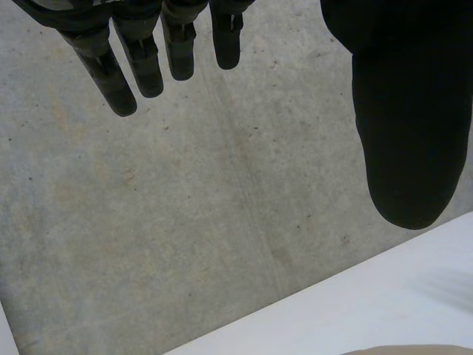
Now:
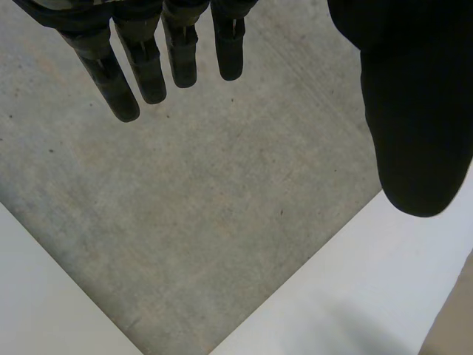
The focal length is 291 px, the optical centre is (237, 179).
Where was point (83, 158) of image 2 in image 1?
[53, 195]
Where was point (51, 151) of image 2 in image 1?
[30, 178]
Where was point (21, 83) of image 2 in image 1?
[32, 118]
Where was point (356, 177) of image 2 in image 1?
[256, 288]
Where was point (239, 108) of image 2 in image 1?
[192, 204]
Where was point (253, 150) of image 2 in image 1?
[189, 240]
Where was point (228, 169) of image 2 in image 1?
[163, 247]
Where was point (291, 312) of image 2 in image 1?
out of view
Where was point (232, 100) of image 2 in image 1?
[189, 196]
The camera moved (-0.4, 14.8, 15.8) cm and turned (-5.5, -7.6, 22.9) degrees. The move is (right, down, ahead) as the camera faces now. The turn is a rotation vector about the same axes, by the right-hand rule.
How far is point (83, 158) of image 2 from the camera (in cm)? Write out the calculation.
In image 1: (53, 195)
Lens distortion: small
Without the rotation = (53, 195) rotated by (5.5, 7.6, -22.9) degrees = (117, 225)
Shift in y = 225 - 158 = 67 px
Pixels from centre = 225 - 179 = 46 px
Depth = (focal length · move down - pixels from centre · move ahead) / shift = (291 · 14.8 - 46 · 15.8) / 67 = (4306.8 - 726.8) / 67 = 3580 / 67 = 53.4 cm
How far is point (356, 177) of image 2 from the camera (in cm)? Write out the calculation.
In image 1: (256, 288)
Lens distortion: small
Without the rotation = (256, 288) rotated by (5.5, 7.6, -22.9) degrees = (329, 237)
Shift in y = 237 - 177 = 60 px
Pixels from centre = 237 - 179 = 58 px
Depth = (focal length · move down - pixels from centre · move ahead) / shift = (291 · 14.8 - 58 · 15.8) / 60 = (4306.8 - 916.4) / 60 = 3390.4 / 60 = 56.5 cm
